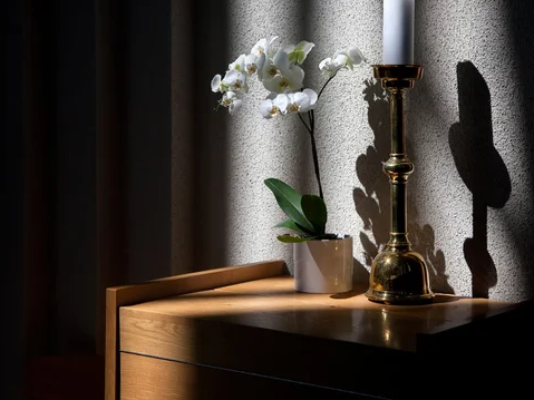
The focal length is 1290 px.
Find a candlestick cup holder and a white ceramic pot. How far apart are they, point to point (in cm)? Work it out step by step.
Candlestick cup holder: pixel (399, 252), depth ≈ 263.9 cm
White ceramic pot: pixel (323, 265), depth ≈ 274.0 cm
Difference in the image plane ≈ 15.8 cm
Depth difference = 274.0 − 263.9 = 10.1 cm
Straight-line distance = √(difference in the image plane² + depth difference²) = √(15.8² + 10.1²) = 18.8 cm
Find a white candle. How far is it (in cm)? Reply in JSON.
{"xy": [398, 27], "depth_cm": 261.9}
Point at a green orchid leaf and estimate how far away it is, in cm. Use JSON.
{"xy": [289, 202], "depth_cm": 281.9}
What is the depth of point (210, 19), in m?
3.19
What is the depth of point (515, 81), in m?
2.65
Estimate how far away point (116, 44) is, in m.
3.33
